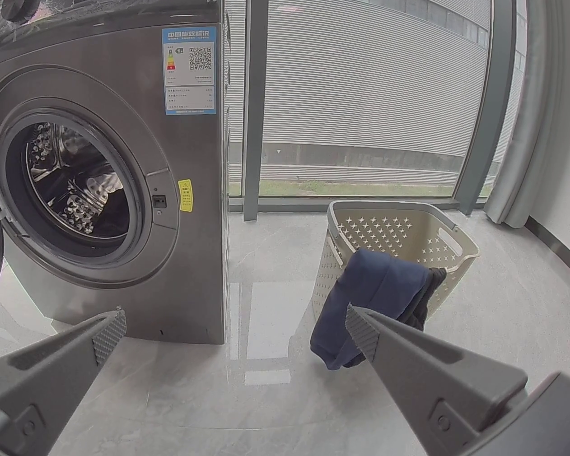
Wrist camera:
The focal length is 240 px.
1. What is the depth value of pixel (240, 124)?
The camera is 95.5 cm from pixel (240, 124).
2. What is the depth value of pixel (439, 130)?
The camera is 126.5 cm from pixel (439, 130).
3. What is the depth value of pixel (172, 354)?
The camera is 56.0 cm from pixel (172, 354).
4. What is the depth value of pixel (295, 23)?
The camera is 79.6 cm from pixel (295, 23).
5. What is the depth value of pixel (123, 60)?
The camera is 19.7 cm from pixel (123, 60).
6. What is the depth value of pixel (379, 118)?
The camera is 114.3 cm from pixel (379, 118).
